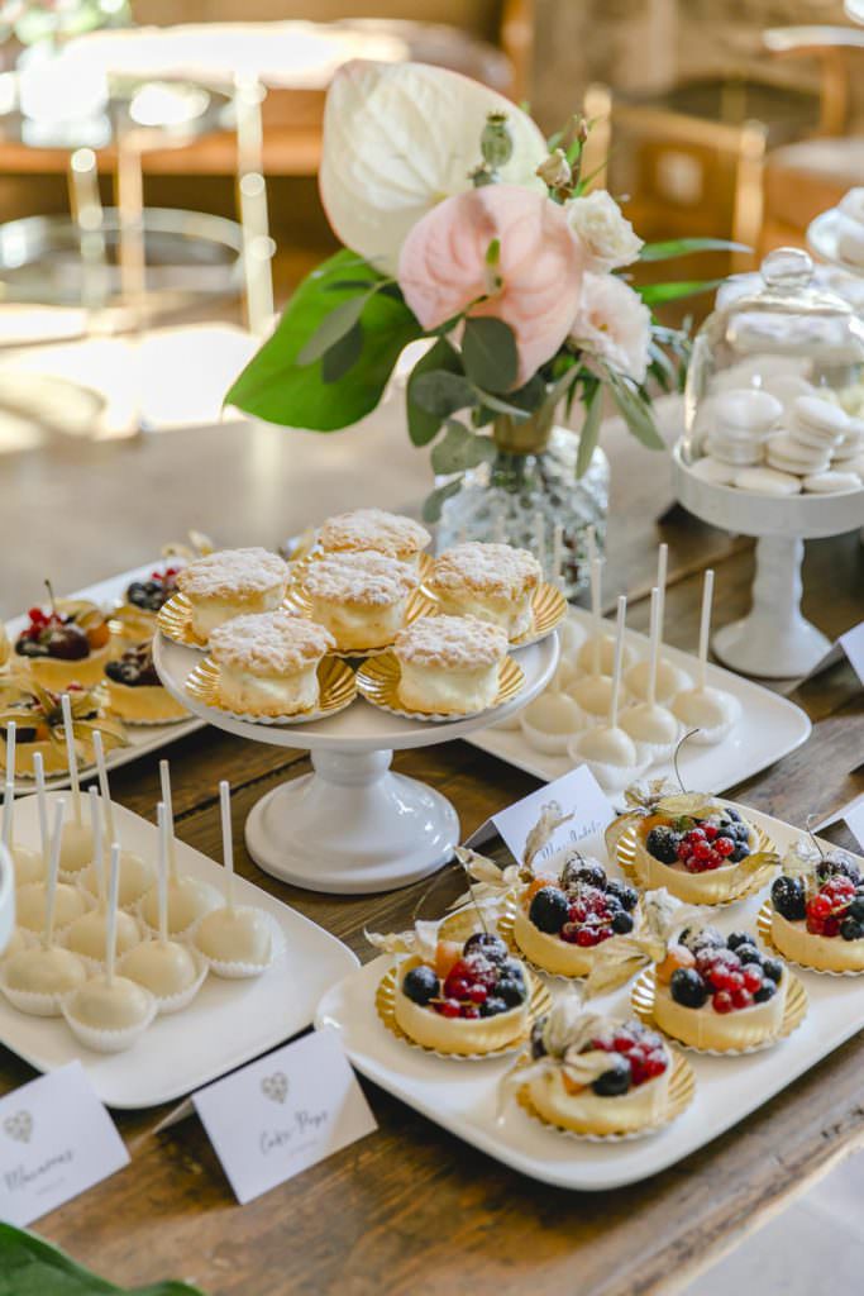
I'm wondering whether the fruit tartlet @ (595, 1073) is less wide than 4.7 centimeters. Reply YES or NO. NO
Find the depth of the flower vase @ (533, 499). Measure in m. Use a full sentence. The depth of the flower vase @ (533, 499) is 1.821 meters.
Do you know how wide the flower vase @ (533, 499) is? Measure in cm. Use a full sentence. Edge to edge, the flower vase @ (533, 499) spans 12.6 centimeters.
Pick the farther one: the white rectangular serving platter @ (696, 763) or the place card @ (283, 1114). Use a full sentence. Looking at the white rectangular serving platter @ (696, 763) and the place card @ (283, 1114), the one further back is the white rectangular serving platter.
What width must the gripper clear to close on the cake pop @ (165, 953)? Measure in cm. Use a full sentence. For the cake pop @ (165, 953), the width is 4.0 centimeters.
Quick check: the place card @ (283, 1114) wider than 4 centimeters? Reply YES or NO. YES
